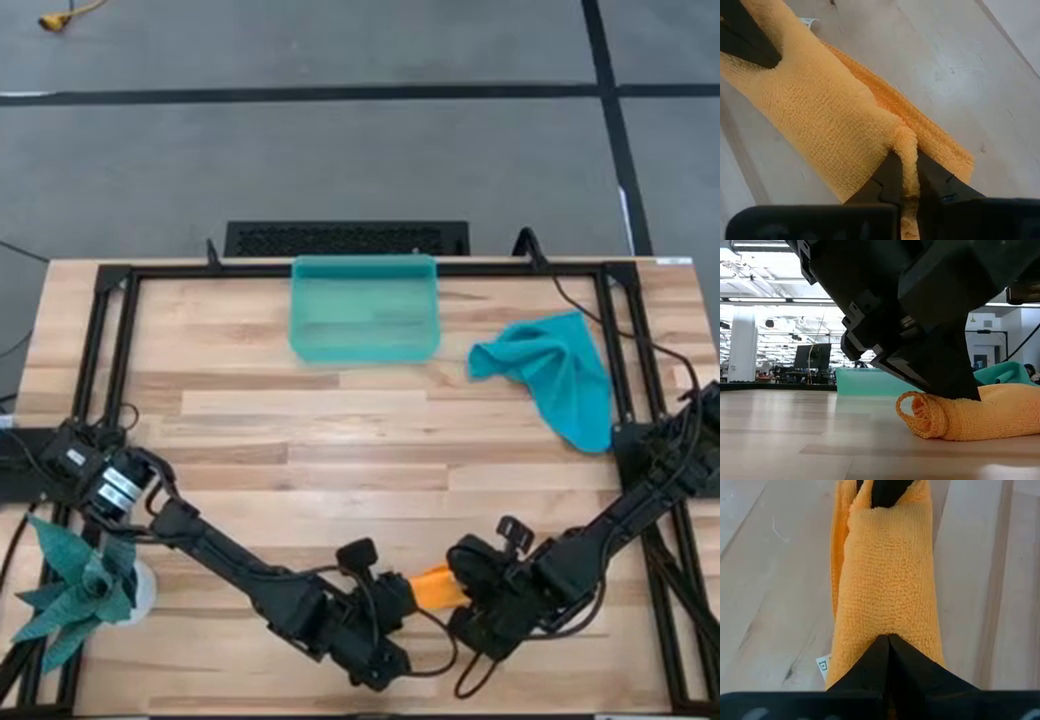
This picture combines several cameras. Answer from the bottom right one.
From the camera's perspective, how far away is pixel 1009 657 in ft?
0.436

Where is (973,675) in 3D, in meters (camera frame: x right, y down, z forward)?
(0.051, 0.041, 0.129)

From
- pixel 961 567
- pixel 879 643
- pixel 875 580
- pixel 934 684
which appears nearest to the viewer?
pixel 934 684

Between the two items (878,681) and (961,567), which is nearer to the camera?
(878,681)

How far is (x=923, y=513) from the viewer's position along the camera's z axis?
0.478ft

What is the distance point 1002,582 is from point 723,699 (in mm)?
157

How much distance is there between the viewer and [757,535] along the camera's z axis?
0.501ft

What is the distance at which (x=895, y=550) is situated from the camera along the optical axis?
0.423ft

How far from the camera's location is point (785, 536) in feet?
0.504

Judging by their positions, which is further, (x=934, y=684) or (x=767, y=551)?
(x=767, y=551)

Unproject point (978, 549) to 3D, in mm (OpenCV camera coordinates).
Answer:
(66, -34, 159)

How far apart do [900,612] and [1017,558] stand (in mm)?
96

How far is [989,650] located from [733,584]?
0.159m

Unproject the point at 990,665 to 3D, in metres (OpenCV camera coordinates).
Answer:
(0.061, 0.036, 0.131)

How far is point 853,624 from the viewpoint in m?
0.113

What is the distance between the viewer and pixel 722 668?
4.79 inches

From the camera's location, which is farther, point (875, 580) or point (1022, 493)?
point (1022, 493)

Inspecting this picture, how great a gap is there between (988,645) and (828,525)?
12.6cm

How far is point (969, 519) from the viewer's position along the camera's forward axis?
6.61 inches

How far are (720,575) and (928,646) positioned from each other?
0.134 meters

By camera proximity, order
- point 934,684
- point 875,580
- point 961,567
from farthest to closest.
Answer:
point 961,567, point 875,580, point 934,684

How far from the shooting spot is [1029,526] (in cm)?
16.7

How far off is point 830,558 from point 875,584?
4.6cm
